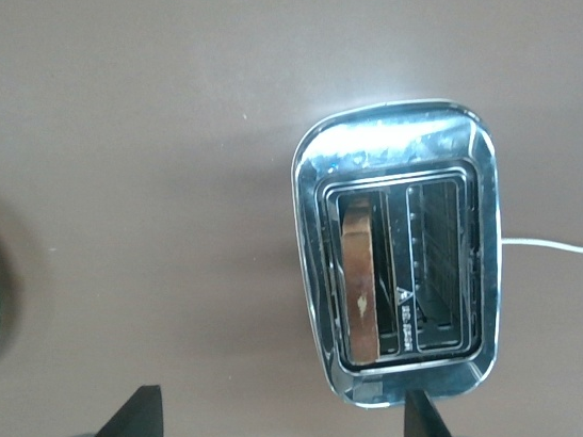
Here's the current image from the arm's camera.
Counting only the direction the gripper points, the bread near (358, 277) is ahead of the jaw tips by 11.5 cm.
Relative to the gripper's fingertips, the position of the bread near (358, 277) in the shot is higher.
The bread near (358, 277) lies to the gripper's right.
